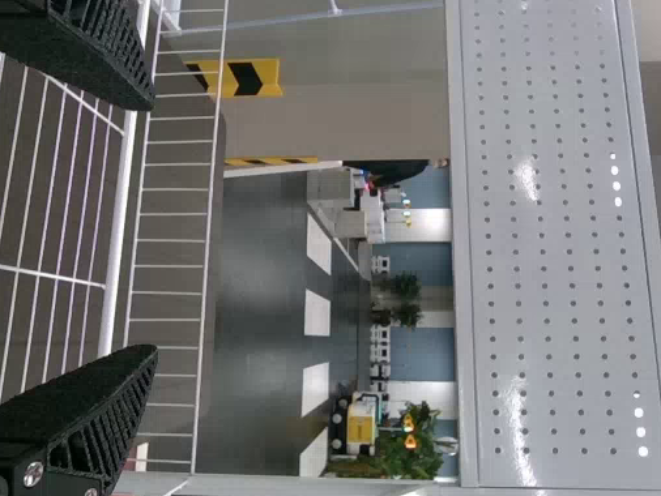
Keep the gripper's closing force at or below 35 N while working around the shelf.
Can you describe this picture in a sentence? A sideways view past two black gripper fingers shows white wire racks and a grey metal panel with holes, with an indoor space with a dark floor, plants and a person in the background.
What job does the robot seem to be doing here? It seems to be working at a metal shelf, but the exact task isn't clear because the gripper isn't holding anything.
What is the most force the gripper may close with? The gripper may close with at most 35 N.
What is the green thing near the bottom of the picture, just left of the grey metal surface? A leafy plant
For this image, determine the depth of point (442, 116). It's about 1.895 m away.
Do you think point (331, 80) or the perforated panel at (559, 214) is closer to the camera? The perforated panel at (559, 214) is closest.
